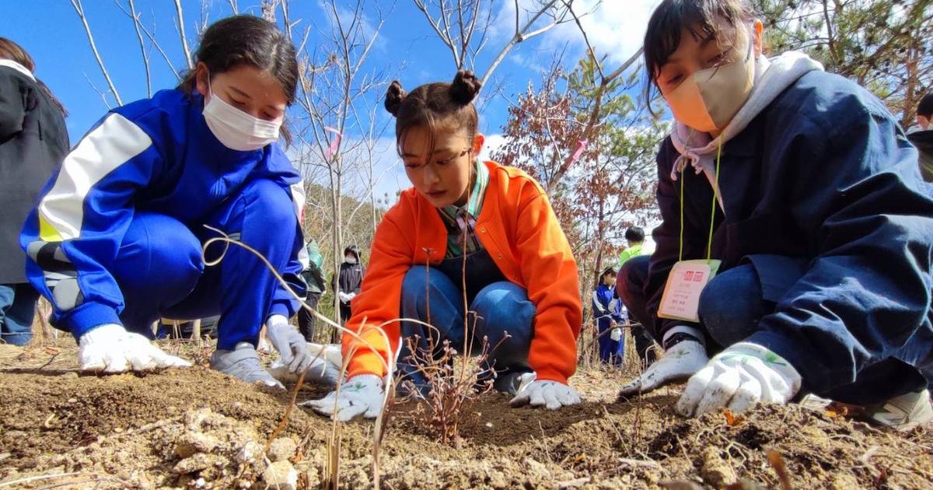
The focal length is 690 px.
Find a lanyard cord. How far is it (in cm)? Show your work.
Pixel: (711, 211)
Endpoints: (682, 260), (719, 144)
Size in pixels = √((719 − 682)² + (260 − 144)²) = 122 px
Real size ≈ 23.8 cm
Depth = focal length × real size ÷ size in pixels = 690 × 23.8 ÷ 122 = 134.6 cm
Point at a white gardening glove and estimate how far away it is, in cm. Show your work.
Pixel: (740, 381)
Endpoints: (680, 397), (796, 369)
Size in pixels = √((796 − 680)² + (397 − 369)²) = 119 px
Real size ≈ 15.7 cm
Depth = focal length × real size ÷ size in pixels = 690 × 15.7 ÷ 119 = 91.0 cm
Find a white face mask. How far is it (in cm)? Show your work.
Pixel: (714, 94)
Endpoints: (676, 118), (754, 66)
Size in pixels = √((754 − 676)² + (118 − 66)²) = 94 px
Real size ≈ 16.5 cm
Depth = focal length × real size ÷ size in pixels = 690 × 16.5 ÷ 94 = 121.1 cm
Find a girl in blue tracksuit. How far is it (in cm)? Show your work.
Pixel: (180, 206)
Endpoints: (104, 369), (272, 24)
Size in pixels = √((272 − 104)² + (369 − 24)²) = 384 px
Real size ≈ 83.3 cm
Depth = focal length × real size ÷ size in pixels = 690 × 83.3 ÷ 384 = 149.7 cm
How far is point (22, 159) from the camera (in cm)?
196.5
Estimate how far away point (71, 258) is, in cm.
128.1
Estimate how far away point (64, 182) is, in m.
1.33
